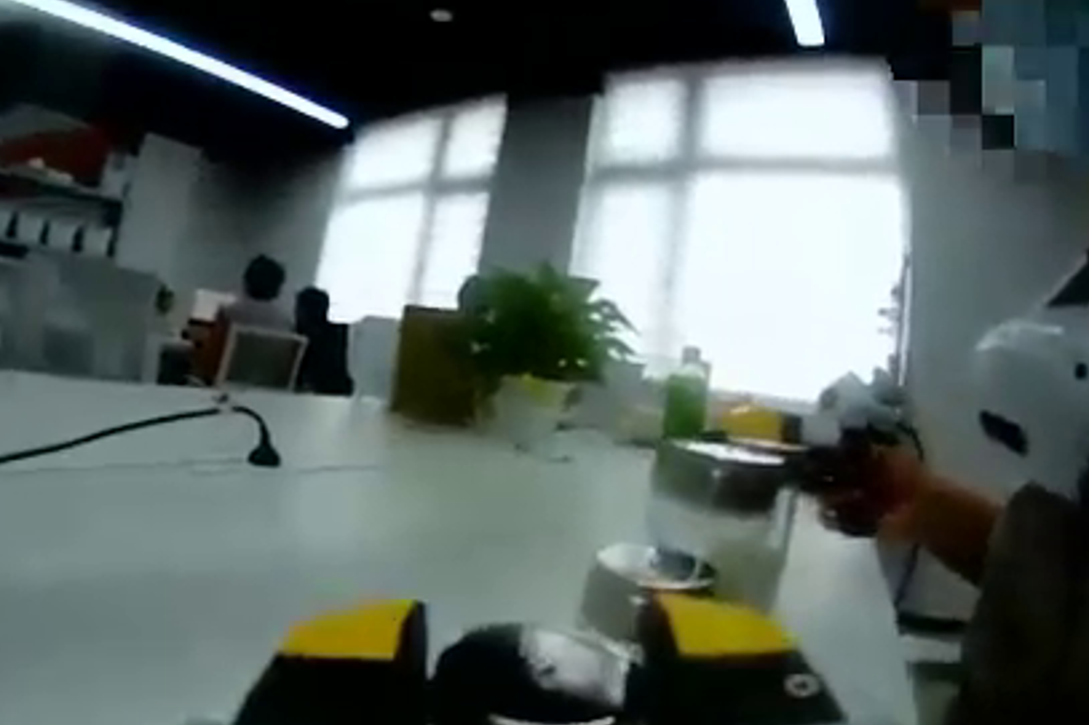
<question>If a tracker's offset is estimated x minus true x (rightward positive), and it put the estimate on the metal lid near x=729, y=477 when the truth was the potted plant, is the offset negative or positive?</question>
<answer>Positive</answer>
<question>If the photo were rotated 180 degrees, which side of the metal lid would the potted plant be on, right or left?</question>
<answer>Right</answer>
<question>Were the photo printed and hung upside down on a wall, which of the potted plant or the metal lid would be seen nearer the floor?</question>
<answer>The potted plant</answer>
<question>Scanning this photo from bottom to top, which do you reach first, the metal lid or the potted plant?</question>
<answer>The metal lid</answer>
